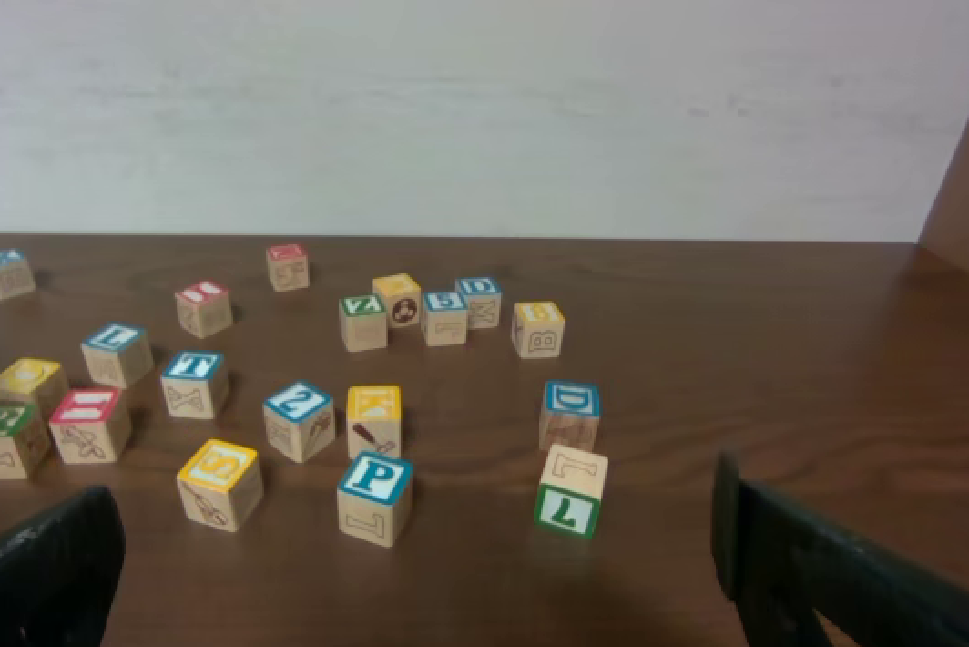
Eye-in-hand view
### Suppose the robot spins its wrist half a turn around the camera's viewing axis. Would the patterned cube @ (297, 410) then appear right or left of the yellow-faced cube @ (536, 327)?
right

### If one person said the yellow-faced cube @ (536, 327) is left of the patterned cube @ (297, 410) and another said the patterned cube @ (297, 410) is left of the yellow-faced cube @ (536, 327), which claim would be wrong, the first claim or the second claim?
the first claim

